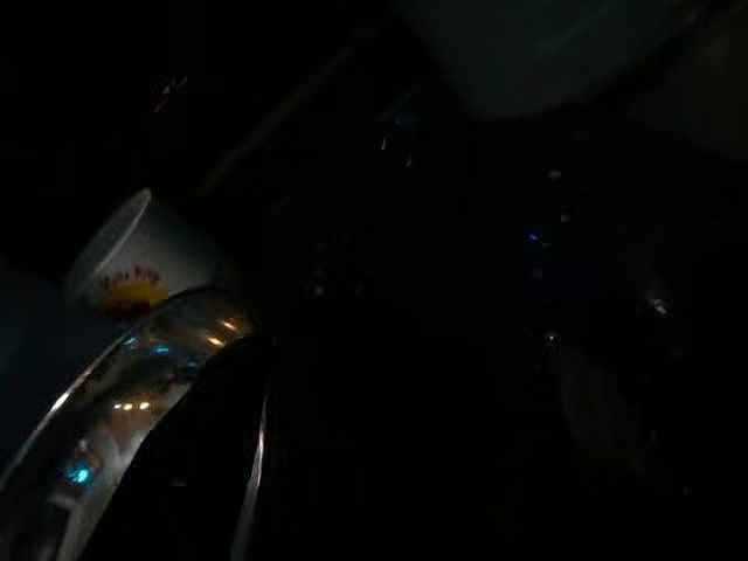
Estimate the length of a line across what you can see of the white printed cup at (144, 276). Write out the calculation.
Actual size ≈ 7.6 cm
Endpoints: (113, 315), (187, 224)
Size in pixels = √((187 − 113)² + (315 − 224)²) = 117 px
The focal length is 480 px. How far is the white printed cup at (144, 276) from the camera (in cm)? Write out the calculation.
Depth = focal length × actual size ÷ size in pixels = 480 × 7.6 ÷ 117 = 31.2 cm
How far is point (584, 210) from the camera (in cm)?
14.2
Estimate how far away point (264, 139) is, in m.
0.36
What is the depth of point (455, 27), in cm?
22.4
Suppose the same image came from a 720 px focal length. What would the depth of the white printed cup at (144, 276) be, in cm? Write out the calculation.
Depth = focal length × actual size ÷ size in pixels = 720 × 7.6 ÷ 117 = 46.8 cm
